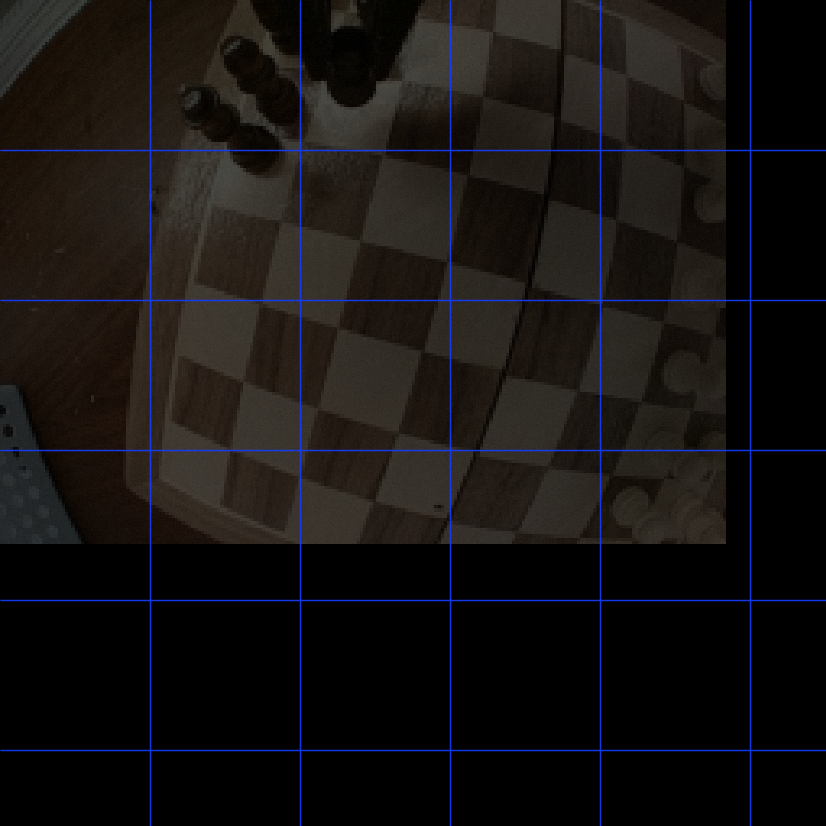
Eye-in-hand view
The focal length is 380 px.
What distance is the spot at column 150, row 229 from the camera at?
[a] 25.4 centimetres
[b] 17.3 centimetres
[b] 17.3 centimetres
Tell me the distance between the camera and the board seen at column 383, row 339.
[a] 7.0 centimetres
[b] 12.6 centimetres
[b] 12.6 centimetres
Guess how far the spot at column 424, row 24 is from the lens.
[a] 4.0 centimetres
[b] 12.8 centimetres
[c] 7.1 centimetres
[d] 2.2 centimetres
[b] 12.8 centimetres
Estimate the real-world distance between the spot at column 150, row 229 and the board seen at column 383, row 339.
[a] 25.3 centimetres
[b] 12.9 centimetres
[b] 12.9 centimetres
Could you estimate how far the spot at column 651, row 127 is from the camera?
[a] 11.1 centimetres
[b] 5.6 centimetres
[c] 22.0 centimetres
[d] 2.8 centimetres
[a] 11.1 centimetres
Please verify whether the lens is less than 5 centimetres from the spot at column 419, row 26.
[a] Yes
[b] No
[b] No
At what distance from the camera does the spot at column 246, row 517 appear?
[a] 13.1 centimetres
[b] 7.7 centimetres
[a] 13.1 centimetres
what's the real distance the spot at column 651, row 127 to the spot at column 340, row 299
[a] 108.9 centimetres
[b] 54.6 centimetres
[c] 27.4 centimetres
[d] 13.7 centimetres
[d] 13.7 centimetres
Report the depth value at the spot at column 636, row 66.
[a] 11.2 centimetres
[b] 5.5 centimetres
[a] 11.2 centimetres
